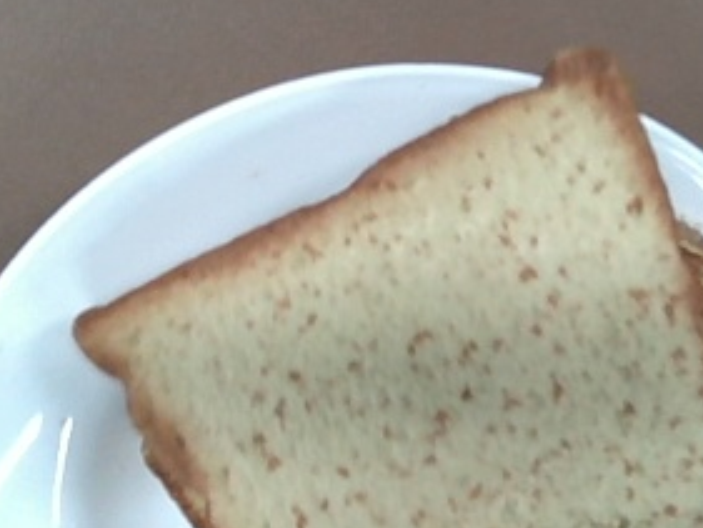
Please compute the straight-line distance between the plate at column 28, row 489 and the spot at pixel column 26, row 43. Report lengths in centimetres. 10.0 centimeters
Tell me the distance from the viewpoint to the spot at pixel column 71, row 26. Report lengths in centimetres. 22.7 centimeters
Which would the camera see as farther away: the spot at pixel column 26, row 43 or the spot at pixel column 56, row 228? the spot at pixel column 26, row 43
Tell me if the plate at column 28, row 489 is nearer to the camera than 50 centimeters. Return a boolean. true
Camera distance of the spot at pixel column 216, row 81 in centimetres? 23.3 centimeters
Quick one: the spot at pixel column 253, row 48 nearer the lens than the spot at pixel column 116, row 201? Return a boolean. false
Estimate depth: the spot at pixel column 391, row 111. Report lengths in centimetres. 20.8 centimeters
